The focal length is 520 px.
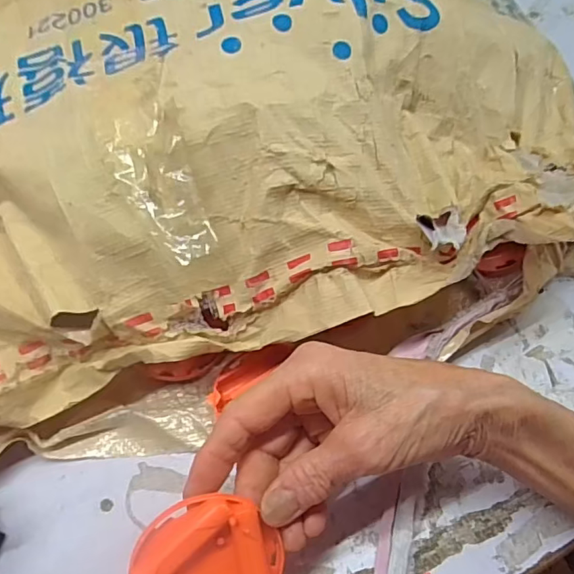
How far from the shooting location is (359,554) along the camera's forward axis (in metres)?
0.260

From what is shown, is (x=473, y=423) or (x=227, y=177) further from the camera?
(x=227, y=177)

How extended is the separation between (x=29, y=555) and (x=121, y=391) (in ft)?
0.331

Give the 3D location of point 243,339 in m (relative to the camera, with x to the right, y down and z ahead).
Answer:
(-0.022, 0.032, 0.297)

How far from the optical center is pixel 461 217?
0.295 m

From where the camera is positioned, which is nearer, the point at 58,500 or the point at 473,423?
the point at 473,423

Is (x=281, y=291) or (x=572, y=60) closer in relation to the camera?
(x=281, y=291)

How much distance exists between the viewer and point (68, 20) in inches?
12.90

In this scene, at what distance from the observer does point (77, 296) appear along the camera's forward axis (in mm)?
289

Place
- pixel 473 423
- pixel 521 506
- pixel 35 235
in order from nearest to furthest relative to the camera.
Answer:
pixel 473 423 → pixel 521 506 → pixel 35 235

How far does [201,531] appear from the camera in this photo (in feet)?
0.690

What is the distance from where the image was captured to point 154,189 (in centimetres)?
27.1

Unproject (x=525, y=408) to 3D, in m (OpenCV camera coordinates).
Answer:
(0.107, 0.054, 0.213)

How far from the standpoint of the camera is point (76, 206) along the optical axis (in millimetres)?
279

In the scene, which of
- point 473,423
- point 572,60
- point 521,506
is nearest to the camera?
point 473,423

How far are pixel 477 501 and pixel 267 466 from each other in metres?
0.126

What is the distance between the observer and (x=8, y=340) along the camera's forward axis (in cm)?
30.2

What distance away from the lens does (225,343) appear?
29.3 cm

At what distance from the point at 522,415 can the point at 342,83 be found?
19.0cm

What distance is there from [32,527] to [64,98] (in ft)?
0.749

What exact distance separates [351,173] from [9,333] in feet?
0.653

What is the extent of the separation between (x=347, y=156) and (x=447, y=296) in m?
0.120

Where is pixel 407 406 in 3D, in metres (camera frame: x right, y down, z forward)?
(0.051, 0.051, 0.207)
